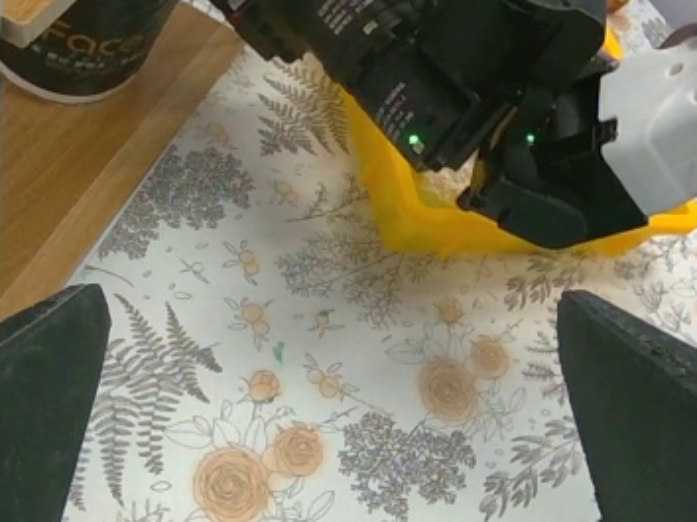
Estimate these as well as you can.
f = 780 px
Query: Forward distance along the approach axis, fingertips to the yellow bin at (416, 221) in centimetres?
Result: 20.6
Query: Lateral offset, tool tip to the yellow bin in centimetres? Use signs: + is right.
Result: 4.7
